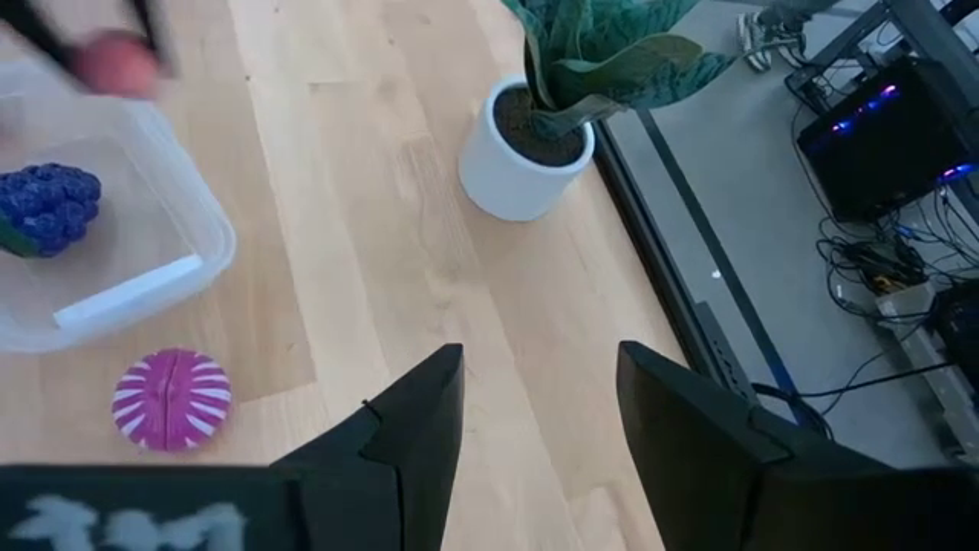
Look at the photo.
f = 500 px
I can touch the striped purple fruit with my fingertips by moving 0.178 m left, 0.094 m down and 0.121 m forward.
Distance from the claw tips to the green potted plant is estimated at 0.200 m.
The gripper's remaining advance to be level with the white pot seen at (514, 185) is 0.291 m.
